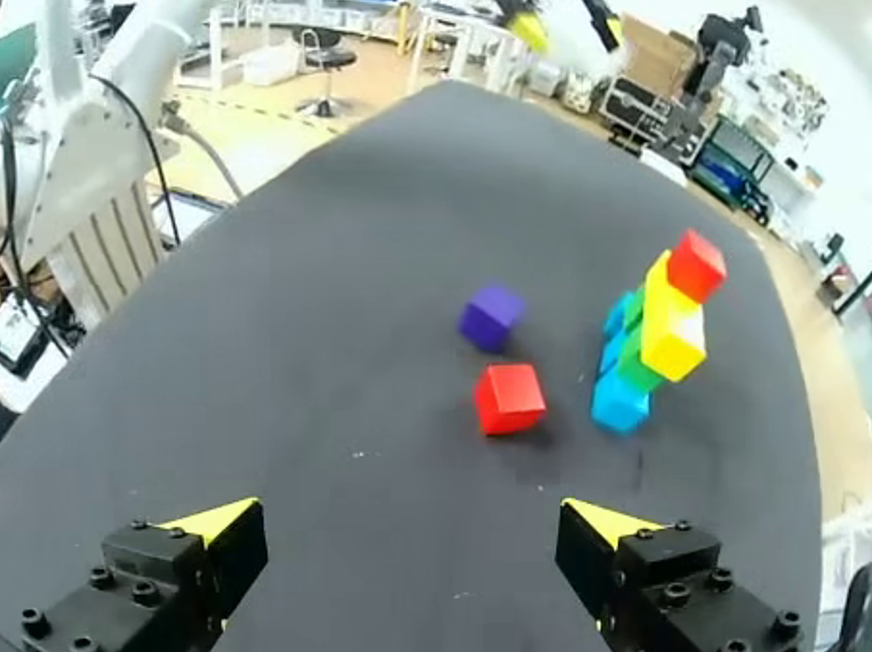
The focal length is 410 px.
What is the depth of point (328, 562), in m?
0.180
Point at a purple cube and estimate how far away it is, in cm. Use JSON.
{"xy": [487, 318], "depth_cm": 25.6}
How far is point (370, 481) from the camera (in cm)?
20.9
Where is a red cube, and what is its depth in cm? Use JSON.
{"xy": [511, 401], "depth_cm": 22.1}
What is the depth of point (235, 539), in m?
0.085
